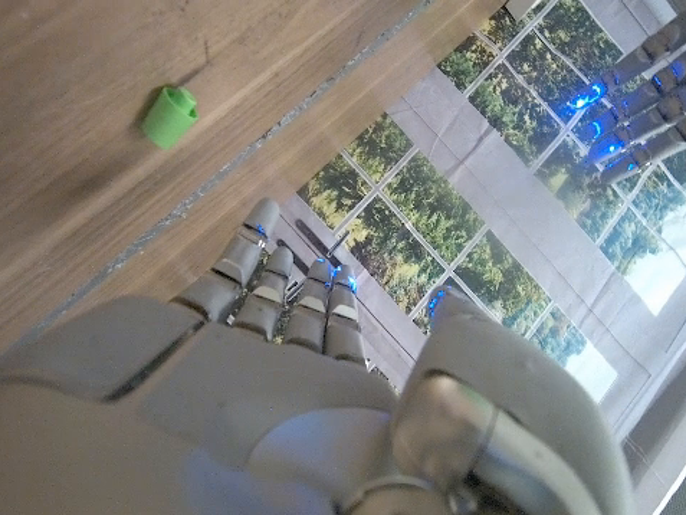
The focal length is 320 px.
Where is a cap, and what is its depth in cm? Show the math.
Location: (171, 115)
Edges: (148, 137), (189, 92)
Size in the image = √((189 − 148)² + (137 − 92)²) = 61 px
Actual size ≈ 3.0 cm
Depth = focal length × actual size / size in the image = 320 × 3.0 / 61 = 15.7 cm
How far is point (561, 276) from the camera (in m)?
0.64
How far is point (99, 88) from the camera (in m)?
0.13
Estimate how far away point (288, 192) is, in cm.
51.5
